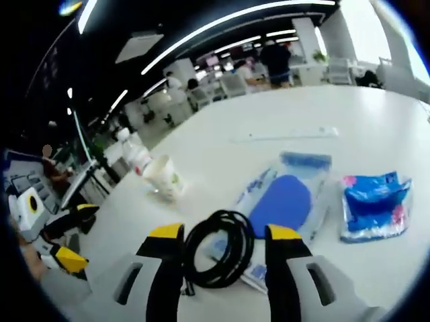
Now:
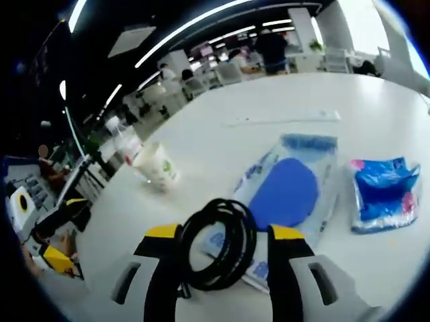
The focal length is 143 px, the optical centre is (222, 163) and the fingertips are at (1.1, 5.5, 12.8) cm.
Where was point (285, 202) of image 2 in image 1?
[281, 214]
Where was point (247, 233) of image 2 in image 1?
[246, 240]
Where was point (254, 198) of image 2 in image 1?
[254, 210]
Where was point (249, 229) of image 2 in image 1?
[248, 236]
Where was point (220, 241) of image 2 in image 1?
[223, 246]
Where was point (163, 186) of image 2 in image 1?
[170, 196]
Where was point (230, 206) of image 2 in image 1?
[232, 217]
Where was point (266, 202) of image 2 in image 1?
[264, 213]
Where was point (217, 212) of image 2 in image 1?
[220, 221]
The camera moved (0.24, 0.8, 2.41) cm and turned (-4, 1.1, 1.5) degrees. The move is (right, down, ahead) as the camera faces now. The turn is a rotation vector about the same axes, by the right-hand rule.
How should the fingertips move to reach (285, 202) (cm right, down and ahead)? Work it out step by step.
Same point in image 1: (281, 214)
Lens distortion: too large to triangulate
Depth: about 14.6 cm
Right of the camera: about 7.2 cm
Down from the camera: about 4.5 cm
From the fingertips = (right, down, depth) - fingertips = (7.2, 4.5, 14.6) - (1.1, 5.5, 12.8) = (6.1, -1.0, 1.8) cm
Between the fingers? no
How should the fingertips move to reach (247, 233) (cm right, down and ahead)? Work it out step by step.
Same point in image 1: (246, 240)
Lens distortion: too large to triangulate
Depth: about 13.3 cm
Right of the camera: about 2.6 cm
Down from the camera: about 7.3 cm
From the fingertips = (right, down, depth) - fingertips = (2.6, 7.3, 13.3) - (1.1, 5.5, 12.8) = (1.5, 1.8, 0.5) cm
Between the fingers? maybe
